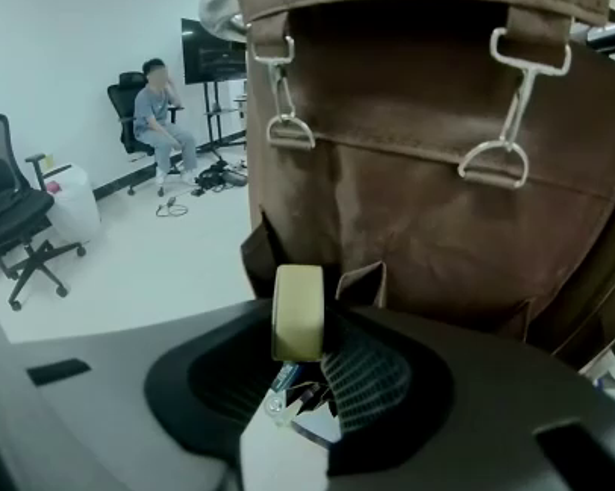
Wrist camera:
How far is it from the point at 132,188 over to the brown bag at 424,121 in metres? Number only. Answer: 2.917
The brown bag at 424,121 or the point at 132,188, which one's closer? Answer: brown bag at 424,121
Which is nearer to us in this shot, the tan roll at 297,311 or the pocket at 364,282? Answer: tan roll
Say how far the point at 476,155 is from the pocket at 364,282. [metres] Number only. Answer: 0.120
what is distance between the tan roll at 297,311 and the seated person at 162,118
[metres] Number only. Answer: 2.705
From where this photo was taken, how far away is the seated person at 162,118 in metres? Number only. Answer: 1.899
